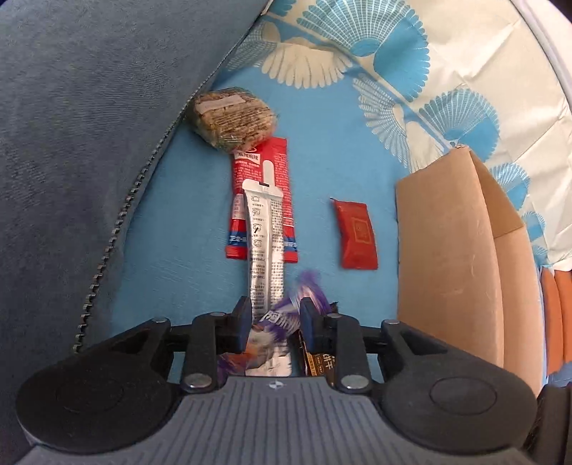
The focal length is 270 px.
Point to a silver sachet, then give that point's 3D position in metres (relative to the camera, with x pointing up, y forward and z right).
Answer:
[265,247], at (-0.006, 0.213, -0.010)

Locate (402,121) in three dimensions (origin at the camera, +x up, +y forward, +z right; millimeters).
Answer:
(234, 448, 247)

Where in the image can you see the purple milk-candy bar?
(286,322)

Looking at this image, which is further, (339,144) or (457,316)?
(339,144)

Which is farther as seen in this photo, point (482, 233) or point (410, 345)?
point (482, 233)

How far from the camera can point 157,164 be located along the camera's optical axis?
0.714 feet

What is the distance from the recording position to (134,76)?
9.1cm

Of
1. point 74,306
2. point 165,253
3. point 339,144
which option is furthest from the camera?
point 339,144

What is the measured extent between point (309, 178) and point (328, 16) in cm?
29.3

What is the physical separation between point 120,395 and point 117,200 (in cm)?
11.3

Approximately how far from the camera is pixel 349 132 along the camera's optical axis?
359mm

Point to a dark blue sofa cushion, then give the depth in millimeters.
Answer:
(82, 125), 71 millimeters

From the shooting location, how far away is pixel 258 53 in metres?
0.314

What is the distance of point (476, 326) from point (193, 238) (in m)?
0.265

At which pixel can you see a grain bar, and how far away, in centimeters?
(232, 118), 22.8 centimeters

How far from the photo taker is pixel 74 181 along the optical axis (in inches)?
2.99

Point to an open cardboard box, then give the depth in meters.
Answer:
(454, 250), 0.241 meters

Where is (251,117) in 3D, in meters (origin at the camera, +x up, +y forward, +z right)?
(0.117, 0.236, -0.026)

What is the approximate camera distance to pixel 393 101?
42.9 cm

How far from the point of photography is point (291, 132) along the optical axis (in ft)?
0.990

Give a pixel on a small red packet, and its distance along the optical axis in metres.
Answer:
(356, 234), 0.277 metres

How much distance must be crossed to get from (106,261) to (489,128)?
0.738m

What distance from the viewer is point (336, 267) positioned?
0.866 feet
